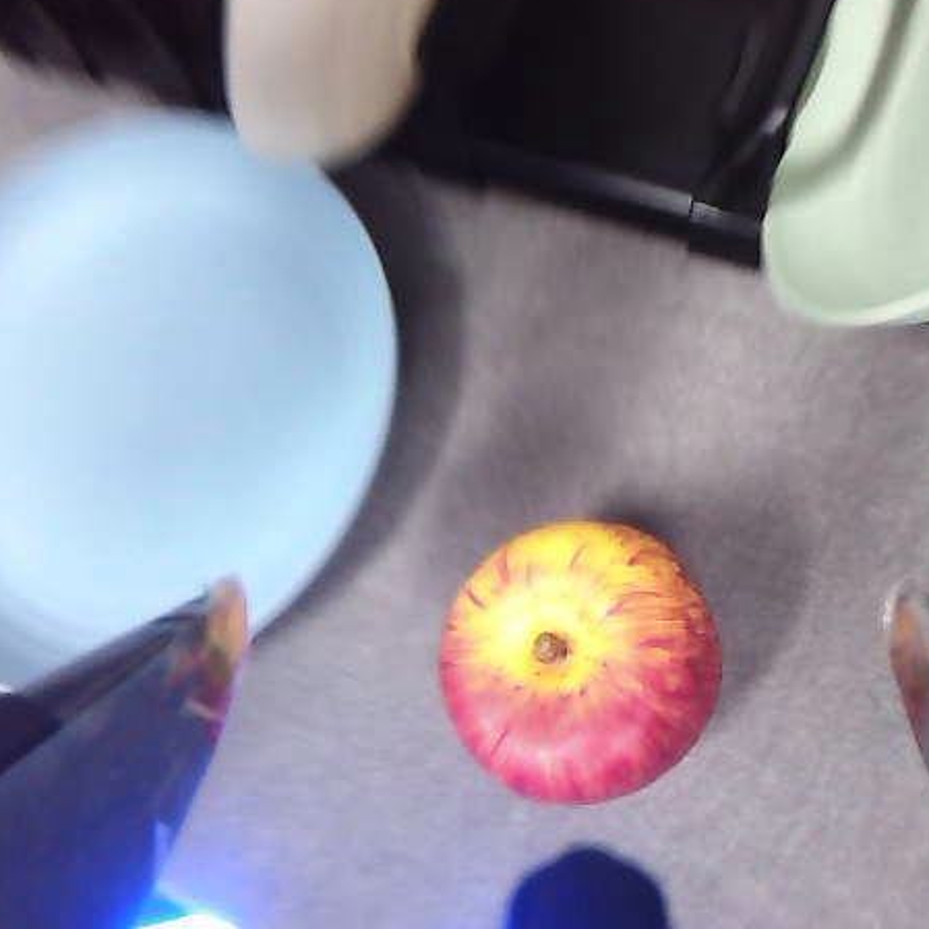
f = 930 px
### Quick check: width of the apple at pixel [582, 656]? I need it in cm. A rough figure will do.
7 centimetres.

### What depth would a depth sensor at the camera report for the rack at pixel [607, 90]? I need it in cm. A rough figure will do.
32 centimetres.

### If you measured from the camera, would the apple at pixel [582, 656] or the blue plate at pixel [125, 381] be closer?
The apple.

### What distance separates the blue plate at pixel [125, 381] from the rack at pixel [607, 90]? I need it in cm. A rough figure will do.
20 centimetres.

